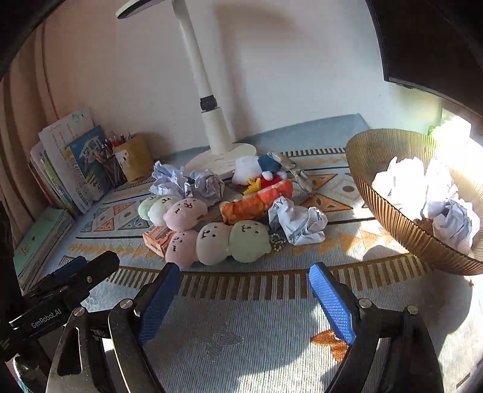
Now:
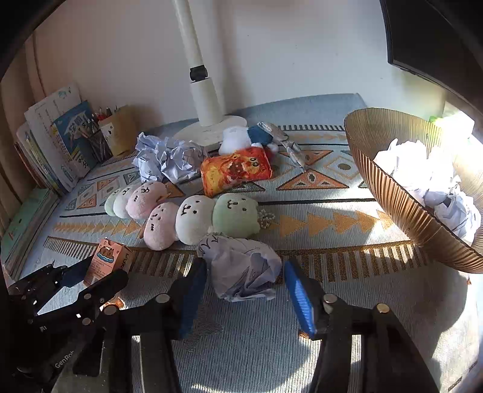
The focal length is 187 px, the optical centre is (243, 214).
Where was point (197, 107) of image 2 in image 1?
[209, 136]
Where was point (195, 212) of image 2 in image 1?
[214, 235]
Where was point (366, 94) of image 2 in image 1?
[366, 113]
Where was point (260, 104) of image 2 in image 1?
[267, 131]
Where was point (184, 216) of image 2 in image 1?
[204, 239]
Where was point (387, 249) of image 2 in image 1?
[389, 262]
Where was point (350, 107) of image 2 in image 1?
[352, 128]
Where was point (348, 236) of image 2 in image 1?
[352, 253]
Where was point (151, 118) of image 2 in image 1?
[164, 146]
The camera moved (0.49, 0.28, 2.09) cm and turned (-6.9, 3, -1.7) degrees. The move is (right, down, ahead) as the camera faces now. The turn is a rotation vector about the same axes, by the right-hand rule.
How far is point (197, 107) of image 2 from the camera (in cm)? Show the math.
In image 1: (209, 136)
Lens distortion: too large to triangulate
Depth ≈ 31.8 cm
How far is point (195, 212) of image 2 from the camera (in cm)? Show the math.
In image 1: (214, 235)
Lens distortion: small
With the camera's turn undone = (214, 235) rotated by (6.9, -3, 1.7) degrees = (204, 211)
Parallax in x = 204 − 195 = 9 px, too small to triangulate
Depth ≈ 15.8 cm
